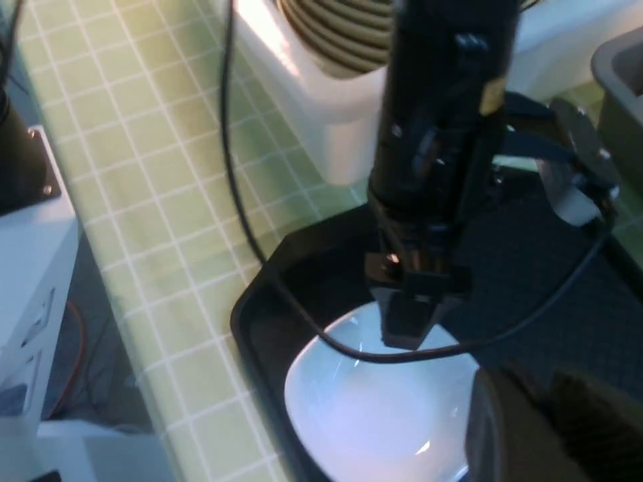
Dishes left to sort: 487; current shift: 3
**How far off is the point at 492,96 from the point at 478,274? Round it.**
roughly 9 in

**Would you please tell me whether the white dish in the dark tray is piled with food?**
No, there is no food piled on it.

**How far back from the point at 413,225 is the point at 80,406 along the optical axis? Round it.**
roughly 31 in

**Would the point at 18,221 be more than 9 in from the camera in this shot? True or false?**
true

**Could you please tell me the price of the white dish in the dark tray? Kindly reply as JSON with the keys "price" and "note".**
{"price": null, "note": "The price can't be told from the photo."}

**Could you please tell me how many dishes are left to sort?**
487 dishes

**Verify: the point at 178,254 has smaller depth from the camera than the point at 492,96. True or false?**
false

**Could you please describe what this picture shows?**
A black robotic arm with a hanging cable is over a dark tray holding a white dish, on a green surface with a pale grid, with a white bin of stacked dishes behind it.

